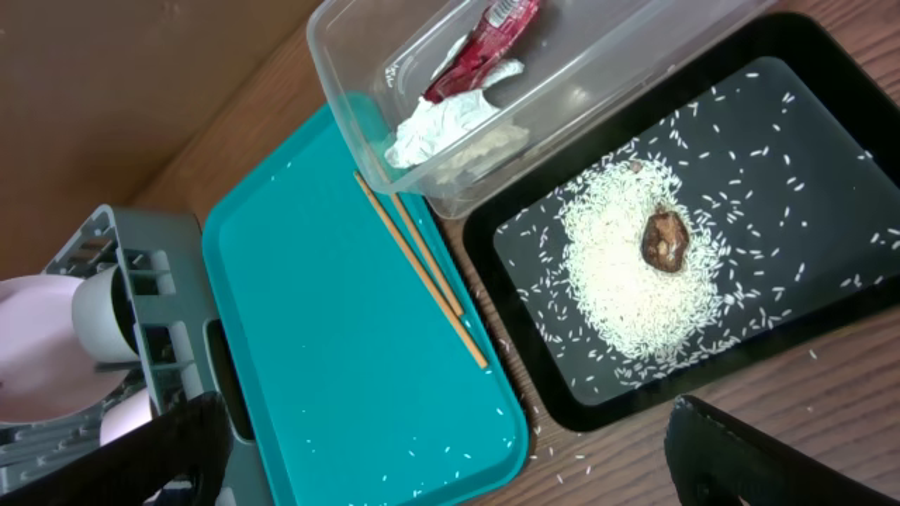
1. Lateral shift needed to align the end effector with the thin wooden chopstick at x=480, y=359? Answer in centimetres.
2.8 to the right
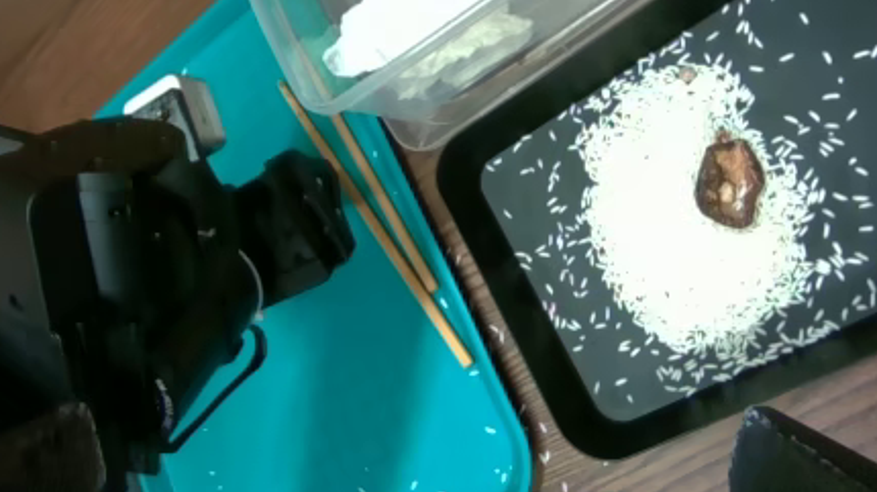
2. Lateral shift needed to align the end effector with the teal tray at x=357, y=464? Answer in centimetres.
3.7 to the left
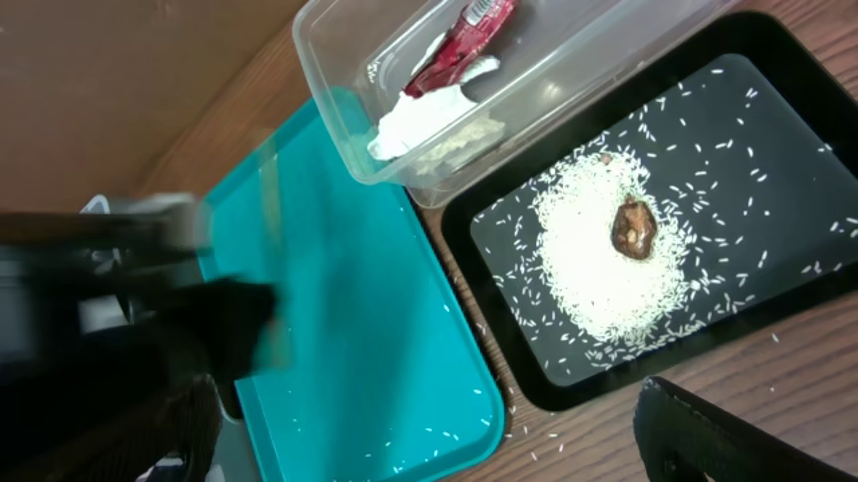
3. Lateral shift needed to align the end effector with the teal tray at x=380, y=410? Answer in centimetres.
4.6 to the left
